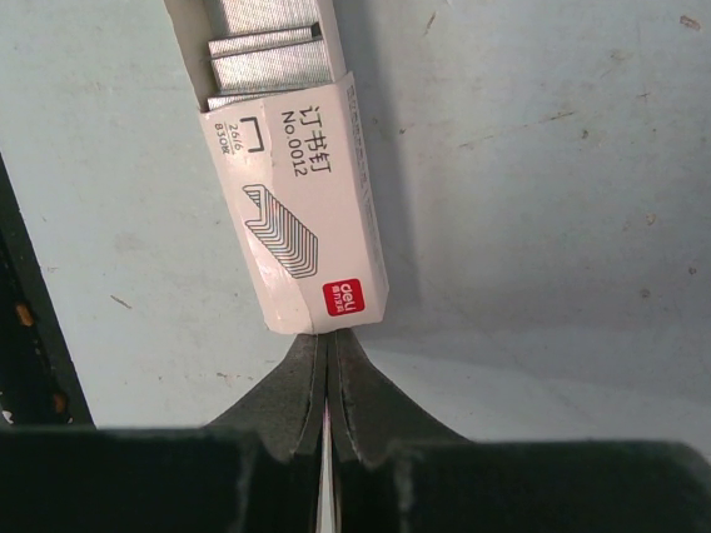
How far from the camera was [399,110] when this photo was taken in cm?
11.7

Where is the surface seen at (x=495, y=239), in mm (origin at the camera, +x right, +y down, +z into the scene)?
(33, -6, 129)

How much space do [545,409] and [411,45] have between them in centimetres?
10.4

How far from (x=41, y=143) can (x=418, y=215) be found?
0.099m

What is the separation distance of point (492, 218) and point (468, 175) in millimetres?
12

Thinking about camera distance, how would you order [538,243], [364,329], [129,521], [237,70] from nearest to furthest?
[129,521], [237,70], [538,243], [364,329]

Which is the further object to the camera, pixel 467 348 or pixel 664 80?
pixel 467 348

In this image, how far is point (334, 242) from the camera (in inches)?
4.50

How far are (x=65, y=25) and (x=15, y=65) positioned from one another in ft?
0.062

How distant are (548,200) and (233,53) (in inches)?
2.93

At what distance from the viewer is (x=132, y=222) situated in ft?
0.475

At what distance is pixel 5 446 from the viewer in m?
0.033

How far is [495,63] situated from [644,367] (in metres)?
0.087

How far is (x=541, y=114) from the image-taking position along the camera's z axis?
0.370ft

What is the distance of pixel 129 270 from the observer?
0.154 m

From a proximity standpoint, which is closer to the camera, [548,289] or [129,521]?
[129,521]

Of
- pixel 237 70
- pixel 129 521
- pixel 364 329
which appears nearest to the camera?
pixel 129 521

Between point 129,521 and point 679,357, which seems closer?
point 129,521

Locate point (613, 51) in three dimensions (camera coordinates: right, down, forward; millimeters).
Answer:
(49, -41, 104)

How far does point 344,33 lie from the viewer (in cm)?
11.1

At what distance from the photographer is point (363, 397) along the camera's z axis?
0.089m

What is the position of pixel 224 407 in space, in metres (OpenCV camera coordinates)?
(-0.043, 0.047, 0.177)

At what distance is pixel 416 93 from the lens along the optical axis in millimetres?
115
